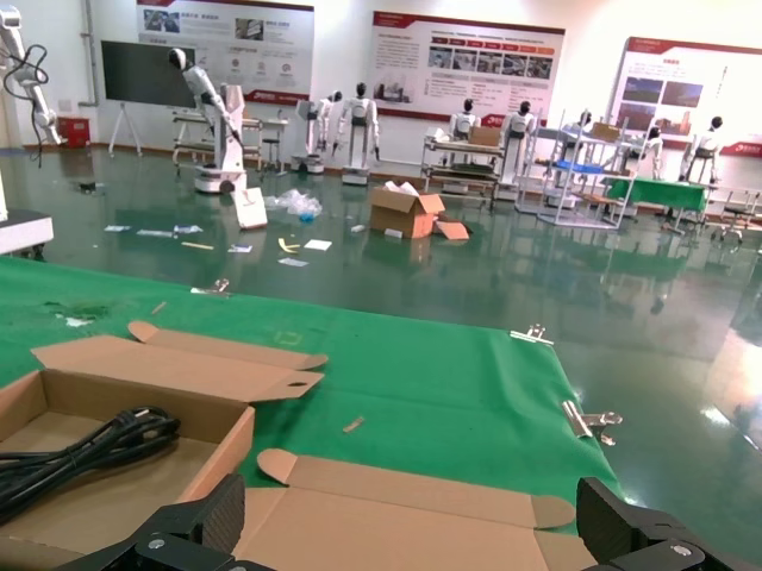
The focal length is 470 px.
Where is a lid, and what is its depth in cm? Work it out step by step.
Pixel: (104, 356)
Opposite edges: (46, 346), (307, 392)
Apparent span = √((307 - 46)² + (392 - 346)²) = 265 px
True span ≈ 32.6 cm
Depth = focal length · true span / apparent span = 470 · 32.6 / 265 = 57.8 cm
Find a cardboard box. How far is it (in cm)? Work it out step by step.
Pixel: (482, 136)
Opposite edges: (469, 137), (499, 137)
Apparent span = 499 - 469 = 30 px
True span ≈ 41.2 cm
Depth = focal length · true span / apparent span = 470 · 41.2 / 30 = 645.5 cm
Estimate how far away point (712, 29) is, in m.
5.90
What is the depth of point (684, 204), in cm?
577.6
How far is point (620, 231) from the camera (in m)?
5.92
